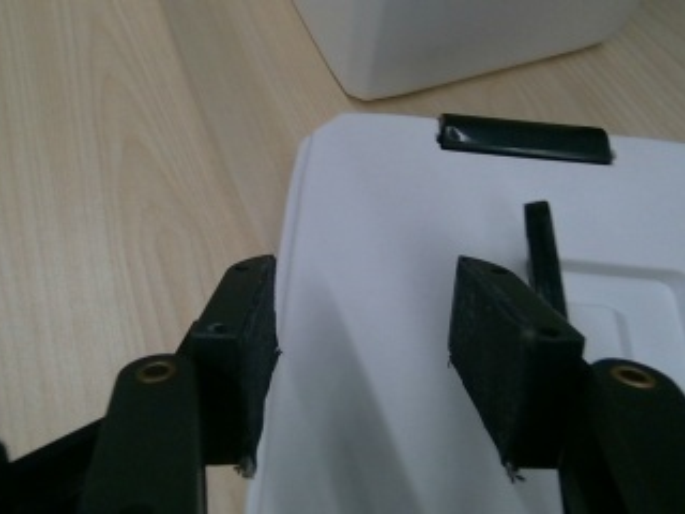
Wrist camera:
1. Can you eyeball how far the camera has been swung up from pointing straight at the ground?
Around 26°
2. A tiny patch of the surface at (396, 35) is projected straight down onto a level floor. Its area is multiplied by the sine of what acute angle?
Around 5°
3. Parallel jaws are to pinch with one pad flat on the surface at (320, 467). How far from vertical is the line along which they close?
Around 1°
